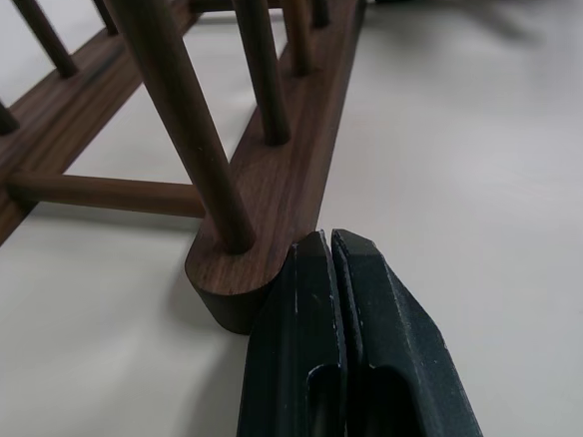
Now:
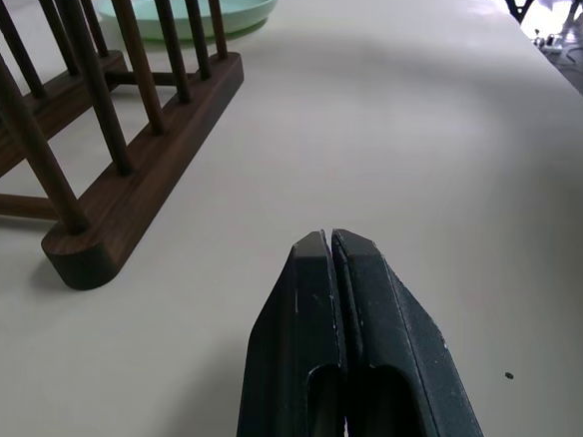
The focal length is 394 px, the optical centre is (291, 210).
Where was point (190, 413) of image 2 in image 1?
out of view
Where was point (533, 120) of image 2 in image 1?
out of view
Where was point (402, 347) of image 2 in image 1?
on the gripper
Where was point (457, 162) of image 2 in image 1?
out of view
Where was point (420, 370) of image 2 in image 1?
on the gripper
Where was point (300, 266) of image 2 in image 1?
on the gripper
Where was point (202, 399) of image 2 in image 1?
out of view
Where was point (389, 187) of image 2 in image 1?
out of view
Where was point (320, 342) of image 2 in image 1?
on the gripper
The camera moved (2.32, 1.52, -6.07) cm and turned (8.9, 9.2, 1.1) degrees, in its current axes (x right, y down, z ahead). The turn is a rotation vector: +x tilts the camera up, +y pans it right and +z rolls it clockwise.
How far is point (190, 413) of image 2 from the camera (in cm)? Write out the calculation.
Match in image 1: out of view, so can't triangulate
Depth ≈ 11.3 cm
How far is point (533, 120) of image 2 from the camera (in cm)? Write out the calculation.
Match in image 1: out of view, so can't triangulate
Depth ≈ 24.2 cm
